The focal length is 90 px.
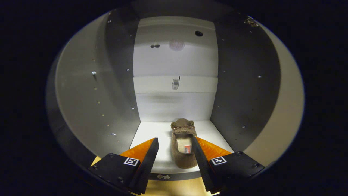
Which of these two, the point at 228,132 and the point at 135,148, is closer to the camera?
the point at 135,148

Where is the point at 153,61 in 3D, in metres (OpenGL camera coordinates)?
(-0.084, 0.170, -0.291)

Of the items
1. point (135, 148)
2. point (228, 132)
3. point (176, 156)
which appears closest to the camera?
point (135, 148)

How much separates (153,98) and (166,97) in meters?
0.052

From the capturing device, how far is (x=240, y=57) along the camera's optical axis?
0.175 meters

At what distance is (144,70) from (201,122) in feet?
1.156

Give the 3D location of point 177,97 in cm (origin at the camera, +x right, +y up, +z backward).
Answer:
(0.6, 2.2, -35.3)

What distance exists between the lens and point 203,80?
331mm

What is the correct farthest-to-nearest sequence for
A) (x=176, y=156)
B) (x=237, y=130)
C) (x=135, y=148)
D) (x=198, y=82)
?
(x=198, y=82), (x=237, y=130), (x=176, y=156), (x=135, y=148)

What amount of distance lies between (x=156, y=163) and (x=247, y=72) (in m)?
0.374

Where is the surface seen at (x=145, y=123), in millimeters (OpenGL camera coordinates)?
(-142, -116, -381)

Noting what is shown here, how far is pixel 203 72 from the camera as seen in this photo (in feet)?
1.051

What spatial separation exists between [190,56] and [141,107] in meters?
0.311

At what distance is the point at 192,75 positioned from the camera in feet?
1.059

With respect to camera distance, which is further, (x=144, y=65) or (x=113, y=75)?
(x=144, y=65)

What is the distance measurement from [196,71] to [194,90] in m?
0.089

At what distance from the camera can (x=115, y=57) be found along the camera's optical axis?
166 mm

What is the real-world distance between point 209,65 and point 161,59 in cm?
19.0

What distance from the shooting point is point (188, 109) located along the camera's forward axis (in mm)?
380

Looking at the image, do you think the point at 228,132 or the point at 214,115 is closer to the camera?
the point at 228,132

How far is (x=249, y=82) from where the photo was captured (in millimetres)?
166

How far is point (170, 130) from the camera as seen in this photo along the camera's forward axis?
345mm

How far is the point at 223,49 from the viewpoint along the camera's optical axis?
244 mm
